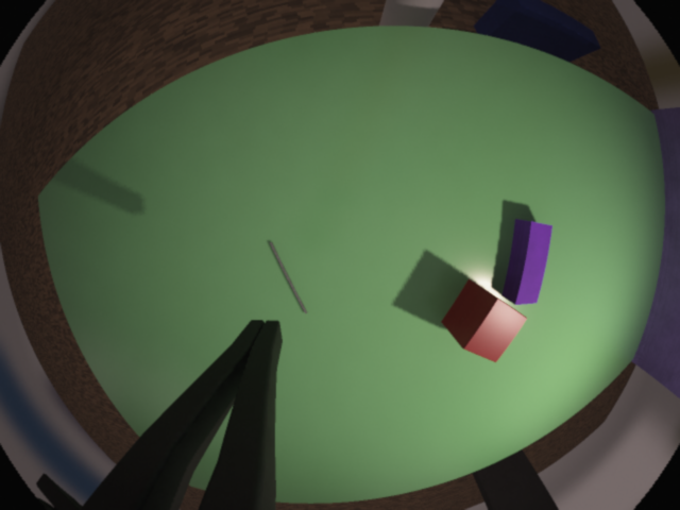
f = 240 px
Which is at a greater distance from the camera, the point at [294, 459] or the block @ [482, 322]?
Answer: The farther one is the point at [294, 459].
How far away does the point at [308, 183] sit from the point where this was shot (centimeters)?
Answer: The depth is 19 centimeters.
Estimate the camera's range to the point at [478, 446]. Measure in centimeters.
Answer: 29 centimeters, roughly.
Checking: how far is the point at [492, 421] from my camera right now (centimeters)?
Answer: 27 centimeters from the camera.
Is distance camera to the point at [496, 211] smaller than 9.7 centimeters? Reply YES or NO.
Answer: NO.
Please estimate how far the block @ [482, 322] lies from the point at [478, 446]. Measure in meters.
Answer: Approximately 0.35 meters.
